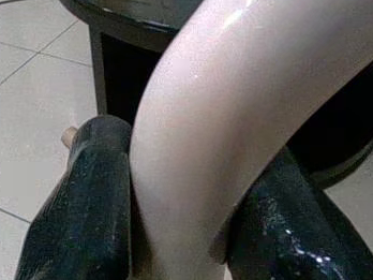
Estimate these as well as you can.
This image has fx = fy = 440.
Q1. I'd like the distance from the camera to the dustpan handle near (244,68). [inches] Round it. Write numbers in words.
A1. Two inches

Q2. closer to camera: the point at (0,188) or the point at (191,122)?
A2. The point at (191,122)

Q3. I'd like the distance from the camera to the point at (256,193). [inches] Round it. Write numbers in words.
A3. Three inches

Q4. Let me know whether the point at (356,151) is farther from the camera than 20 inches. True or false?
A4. True

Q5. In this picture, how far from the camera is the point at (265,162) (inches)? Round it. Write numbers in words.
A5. Three inches

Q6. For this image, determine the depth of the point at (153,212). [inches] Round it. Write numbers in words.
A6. Three inches

